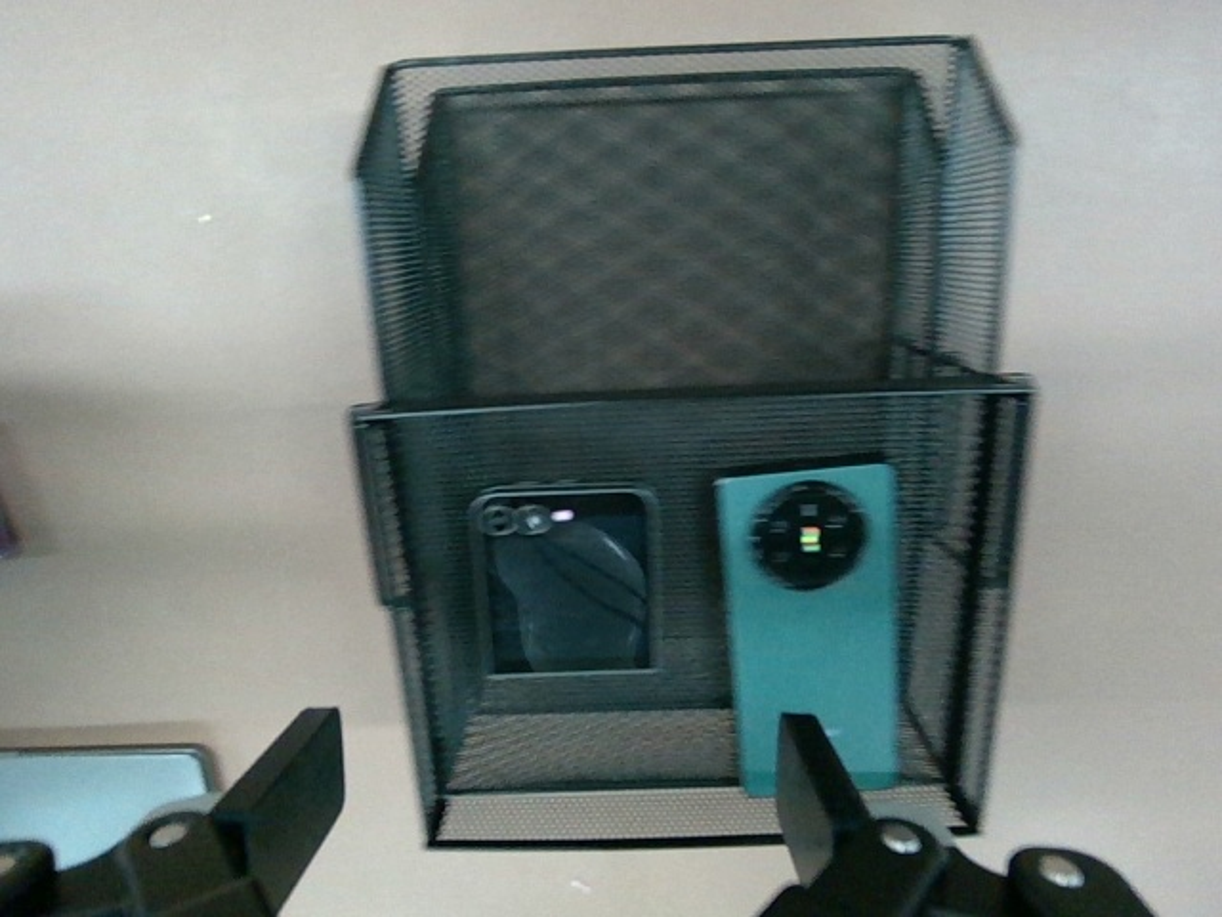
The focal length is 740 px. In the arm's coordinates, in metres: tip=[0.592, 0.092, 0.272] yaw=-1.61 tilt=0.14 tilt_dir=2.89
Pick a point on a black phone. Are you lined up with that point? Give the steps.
Black phone: pixel (566, 583)
Spot straight below the gripper: (595, 524)
Gap right in the image ≈ -0.012 m
Gap up in the image ≈ -0.025 m
Image right, in the arm's axes = (cos(yaw), sin(yaw)) = (cos(-1.61), sin(-1.61)) = (-0.039, -0.999)
Image up, in the arm's axes = (-sin(yaw), cos(yaw)) = (0.999, -0.039)
Move = gap right * image right + gap up * image up = -0.012 * (-0.039, -0.999) + (-0.025) * (0.999, -0.039) = (-0.025, 0.013) m
New position = tip + move = (0.592, 0.092) + (-0.025, 0.013) = (0.567, 0.105) m
Distance to move = sqrt((-0.025)^2 + 0.013^2) = 0.028 m
Lined up (within 0.02 m)? 0.028 >= 0.02, so no
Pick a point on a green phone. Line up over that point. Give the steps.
Green phone: pixel (810, 631)
Spot straight below the gripper: (595, 524)
Gap right in the image ≈ 0.087 m
Gap up in the image ≈ -0.046 m
Image right, in the arm's axes = (cos(yaw), sin(yaw)) = (cos(-1.61), sin(-1.61)) = (-0.039, -0.999)
Image up, in the arm's axes = (-sin(yaw), cos(yaw)) = (0.999, -0.039)
Move = gap right * image right + gap up * image up = 0.087 * (-0.039, -0.999) + (-0.046) * (0.999, -0.039) = (-0.049, -0.085) m
New position = tip + move = (0.592, 0.092) + (-0.049, -0.085) = (0.543, 0.007) m
Distance to move = sqrt((-0.049)^2 + (-0.085)^2) = 0.098 m
Lined up to begin with (within 0.02 m)? 0.098 >= 0.02, so no
